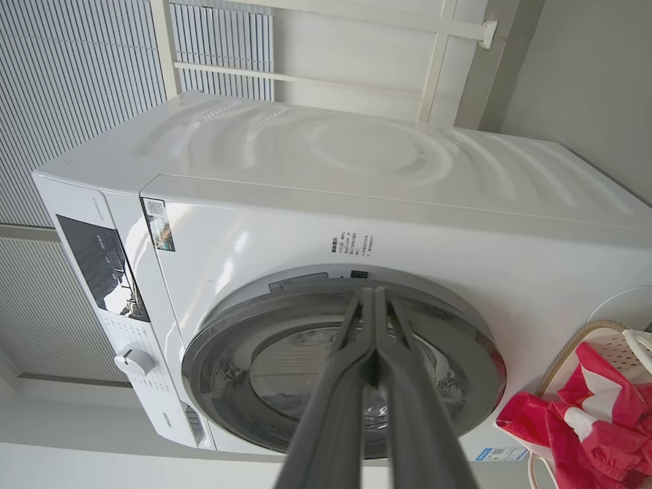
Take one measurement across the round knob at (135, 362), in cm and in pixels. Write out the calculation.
Actual size ≈ 5.1 cm
Endpoints: (119, 352), (149, 372)
Size in pixels = √((149 - 119)² + (372 - 352)²) = 36 px
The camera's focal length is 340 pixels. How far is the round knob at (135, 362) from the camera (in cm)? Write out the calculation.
Distance = focal length · actual size / size in pixels = 340 · 5.1 / 36 = 48.2 cm
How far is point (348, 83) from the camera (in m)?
1.149
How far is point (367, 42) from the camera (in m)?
1.098
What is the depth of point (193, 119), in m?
0.552
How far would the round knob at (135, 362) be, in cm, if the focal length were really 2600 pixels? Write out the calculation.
Distance = focal length · actual size / size in pixels = 2600 · 5.1 / 36 = 368.3 cm
